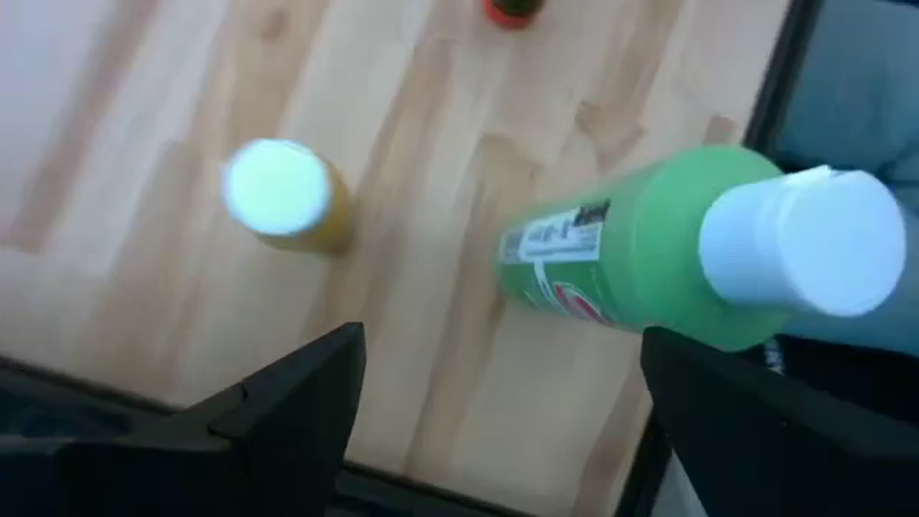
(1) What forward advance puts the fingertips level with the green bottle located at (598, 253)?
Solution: 0.023 m
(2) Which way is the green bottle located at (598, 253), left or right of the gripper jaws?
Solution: Right
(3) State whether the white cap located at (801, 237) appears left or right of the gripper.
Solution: Right
